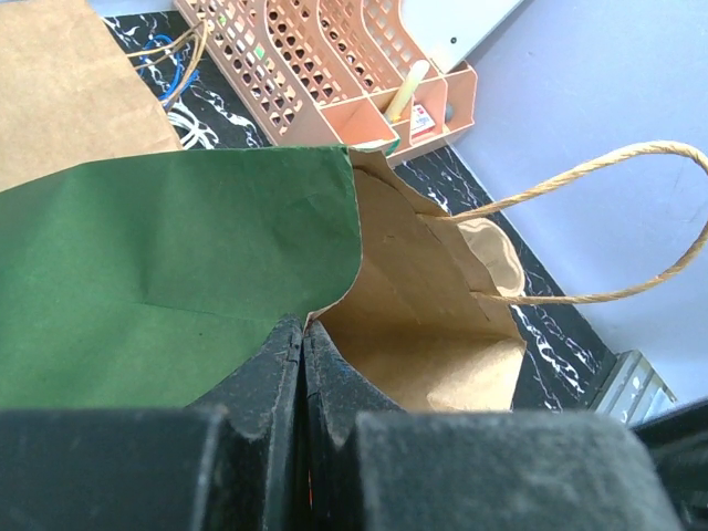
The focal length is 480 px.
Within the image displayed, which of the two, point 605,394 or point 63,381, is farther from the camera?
point 605,394

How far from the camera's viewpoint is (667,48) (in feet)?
1.925

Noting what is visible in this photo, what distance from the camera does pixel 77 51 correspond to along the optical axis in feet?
1.404

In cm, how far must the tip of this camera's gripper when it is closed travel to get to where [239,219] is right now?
3.9

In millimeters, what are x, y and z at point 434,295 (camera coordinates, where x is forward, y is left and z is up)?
(257, -42, -16)

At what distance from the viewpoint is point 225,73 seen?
0.572 m

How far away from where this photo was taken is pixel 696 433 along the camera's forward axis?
0.161 m

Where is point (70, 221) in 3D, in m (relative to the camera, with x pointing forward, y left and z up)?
(0.180, 0.113, 0.017)

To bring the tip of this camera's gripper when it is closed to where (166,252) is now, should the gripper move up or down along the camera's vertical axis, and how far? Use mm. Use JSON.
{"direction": "up", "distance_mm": 24}

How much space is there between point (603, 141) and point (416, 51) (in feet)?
0.916

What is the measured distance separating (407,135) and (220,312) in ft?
1.716

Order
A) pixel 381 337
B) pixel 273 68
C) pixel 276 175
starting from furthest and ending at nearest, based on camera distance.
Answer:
pixel 273 68 → pixel 381 337 → pixel 276 175

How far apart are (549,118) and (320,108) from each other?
36.6 cm

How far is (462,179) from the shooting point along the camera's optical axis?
2.422ft

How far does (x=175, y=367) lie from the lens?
0.150m

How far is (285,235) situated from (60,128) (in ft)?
1.148

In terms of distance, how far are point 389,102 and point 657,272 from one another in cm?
44.0

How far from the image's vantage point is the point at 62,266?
0.571ft

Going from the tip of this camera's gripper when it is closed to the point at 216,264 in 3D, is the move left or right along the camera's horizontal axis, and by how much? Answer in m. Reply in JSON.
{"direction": "left", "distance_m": 0.028}

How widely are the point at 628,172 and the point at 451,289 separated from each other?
1.762 ft

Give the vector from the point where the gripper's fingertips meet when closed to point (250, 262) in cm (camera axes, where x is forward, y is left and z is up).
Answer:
(0.0, 1.6, 2.0)

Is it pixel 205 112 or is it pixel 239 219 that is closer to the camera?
pixel 239 219

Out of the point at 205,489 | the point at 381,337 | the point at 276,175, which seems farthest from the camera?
the point at 381,337

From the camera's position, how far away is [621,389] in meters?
0.711

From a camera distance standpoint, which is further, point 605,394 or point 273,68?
point 605,394

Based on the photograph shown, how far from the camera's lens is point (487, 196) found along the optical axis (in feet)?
2.464

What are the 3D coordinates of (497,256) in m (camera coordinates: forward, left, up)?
(0.602, -0.173, 0.011)
